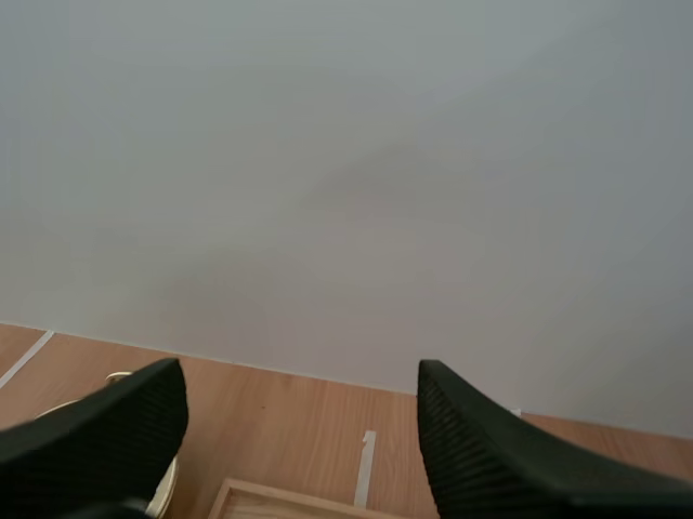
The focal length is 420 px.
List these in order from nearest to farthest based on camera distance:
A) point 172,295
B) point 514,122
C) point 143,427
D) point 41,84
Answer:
1. point 143,427
2. point 514,122
3. point 41,84
4. point 172,295

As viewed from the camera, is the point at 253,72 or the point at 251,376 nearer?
the point at 253,72

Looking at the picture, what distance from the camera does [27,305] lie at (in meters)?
0.546

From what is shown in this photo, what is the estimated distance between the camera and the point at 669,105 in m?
0.273

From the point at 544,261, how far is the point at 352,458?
0.277 meters

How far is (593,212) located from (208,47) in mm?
317

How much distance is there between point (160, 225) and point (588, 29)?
38.7cm

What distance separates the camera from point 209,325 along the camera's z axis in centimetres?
50.1

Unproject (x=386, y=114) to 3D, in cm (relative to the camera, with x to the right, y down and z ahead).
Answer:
(2.7, -11.0, 30.8)

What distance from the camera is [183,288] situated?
46.9cm

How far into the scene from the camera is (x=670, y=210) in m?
0.315

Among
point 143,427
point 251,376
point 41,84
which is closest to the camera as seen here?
point 143,427

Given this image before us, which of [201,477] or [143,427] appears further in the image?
[201,477]

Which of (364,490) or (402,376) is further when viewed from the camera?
(402,376)

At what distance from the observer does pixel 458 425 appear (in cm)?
8.2

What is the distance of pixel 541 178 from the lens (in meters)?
0.318

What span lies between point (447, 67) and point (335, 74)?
0.257ft

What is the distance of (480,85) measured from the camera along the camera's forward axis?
28.5 cm

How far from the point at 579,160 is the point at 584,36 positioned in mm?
84

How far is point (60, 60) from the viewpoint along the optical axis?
0.328 m

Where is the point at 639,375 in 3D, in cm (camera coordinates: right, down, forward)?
(29.7, 11.5, 42.5)

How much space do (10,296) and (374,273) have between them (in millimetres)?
487

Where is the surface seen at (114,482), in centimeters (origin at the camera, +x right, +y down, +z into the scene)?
(-4.6, 4.3, 8.2)
